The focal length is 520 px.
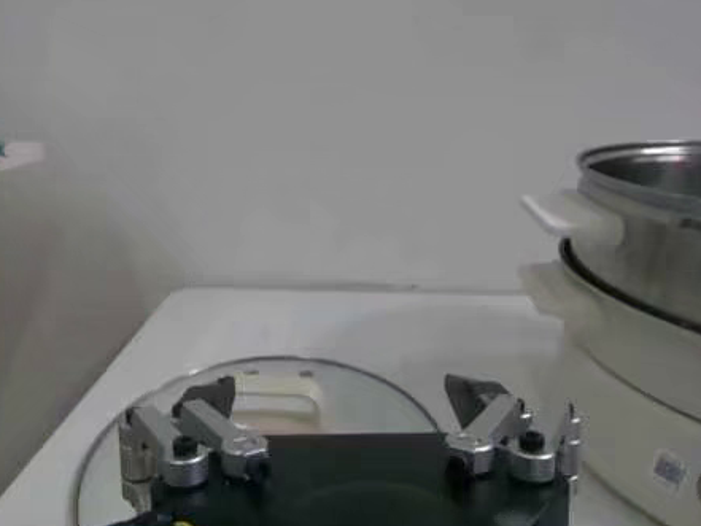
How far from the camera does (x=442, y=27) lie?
596 mm

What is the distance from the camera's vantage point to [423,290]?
71.2 centimetres

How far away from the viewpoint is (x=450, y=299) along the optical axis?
2.227 feet

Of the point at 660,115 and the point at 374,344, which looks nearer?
the point at 374,344

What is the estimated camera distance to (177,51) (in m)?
0.608

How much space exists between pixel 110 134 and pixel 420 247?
42.5 centimetres

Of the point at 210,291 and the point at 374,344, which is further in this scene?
the point at 210,291

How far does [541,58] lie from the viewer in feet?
1.990

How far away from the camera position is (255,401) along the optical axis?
377mm

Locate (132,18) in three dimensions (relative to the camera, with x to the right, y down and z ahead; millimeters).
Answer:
(-257, -288, 595)

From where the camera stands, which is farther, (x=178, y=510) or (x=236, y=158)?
(x=236, y=158)

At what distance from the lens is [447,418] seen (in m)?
0.458

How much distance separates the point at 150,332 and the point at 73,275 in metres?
0.225

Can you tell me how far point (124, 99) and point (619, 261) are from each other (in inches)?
22.54

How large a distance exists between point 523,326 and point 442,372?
149 millimetres

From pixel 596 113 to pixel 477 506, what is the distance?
601 millimetres

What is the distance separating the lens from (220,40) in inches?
23.75

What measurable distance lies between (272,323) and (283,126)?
0.241 meters

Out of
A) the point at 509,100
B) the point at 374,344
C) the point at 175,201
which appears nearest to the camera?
the point at 374,344

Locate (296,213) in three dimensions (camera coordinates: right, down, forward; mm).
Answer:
(-72, -64, 679)

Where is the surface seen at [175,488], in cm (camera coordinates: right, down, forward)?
(-5.0, 6.4, 14.6)

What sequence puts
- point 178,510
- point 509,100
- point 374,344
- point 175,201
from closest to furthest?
point 178,510 → point 374,344 → point 509,100 → point 175,201

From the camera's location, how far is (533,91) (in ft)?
2.037
